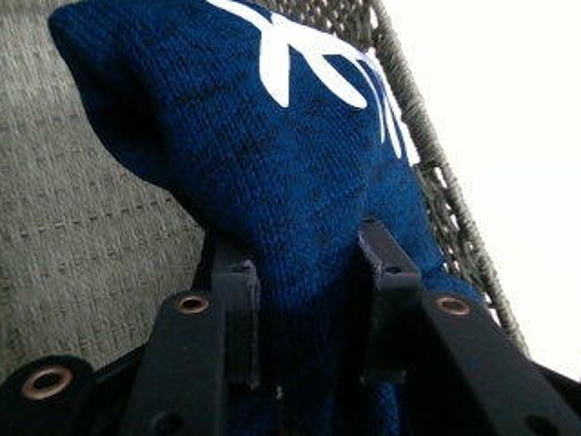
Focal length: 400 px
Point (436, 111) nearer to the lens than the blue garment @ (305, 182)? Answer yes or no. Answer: No
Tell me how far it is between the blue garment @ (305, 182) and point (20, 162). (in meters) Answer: Approximately 0.245 m
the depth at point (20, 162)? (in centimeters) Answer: Approximately 24.9 cm
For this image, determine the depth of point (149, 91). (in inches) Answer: Approximately 3.3 in
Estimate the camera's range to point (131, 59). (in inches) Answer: Approximately 3.2 in
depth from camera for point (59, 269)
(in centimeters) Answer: Approximately 24.4 cm
